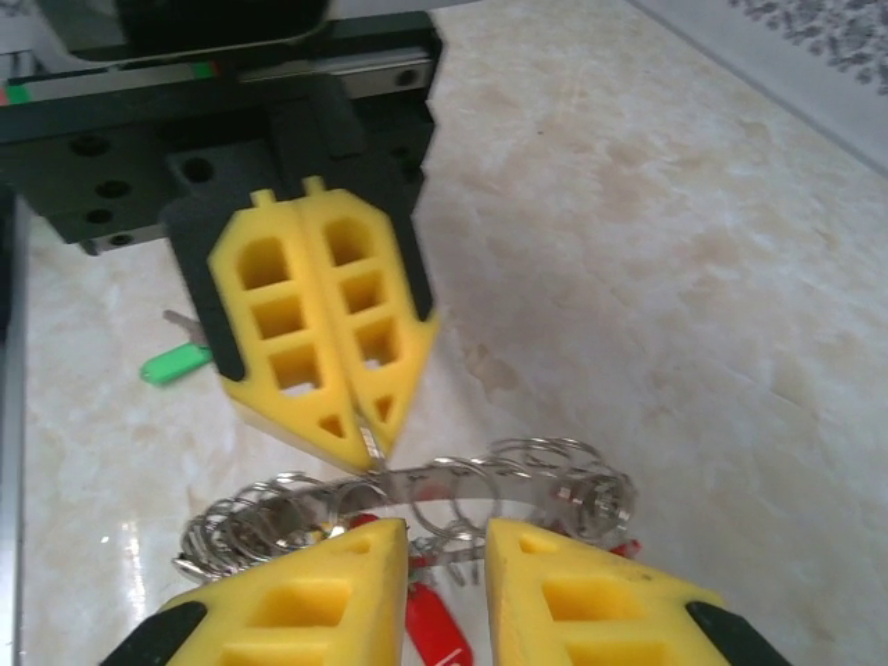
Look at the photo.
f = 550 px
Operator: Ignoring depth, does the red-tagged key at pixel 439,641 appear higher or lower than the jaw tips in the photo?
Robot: The red-tagged key at pixel 439,641 is lower in the photo.
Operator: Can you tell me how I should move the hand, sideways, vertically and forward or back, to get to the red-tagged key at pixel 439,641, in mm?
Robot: 3mm to the left, 166mm down and 98mm forward to get there.
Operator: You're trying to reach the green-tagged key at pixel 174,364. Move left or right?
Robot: I'm going with left.
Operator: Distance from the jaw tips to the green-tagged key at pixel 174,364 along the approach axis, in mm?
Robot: 236mm ahead.
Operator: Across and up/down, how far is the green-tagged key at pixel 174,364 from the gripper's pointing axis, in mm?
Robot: To center the green-tagged key at pixel 174,364 on the tool axis, the gripper moves 171mm to the left and 92mm down.
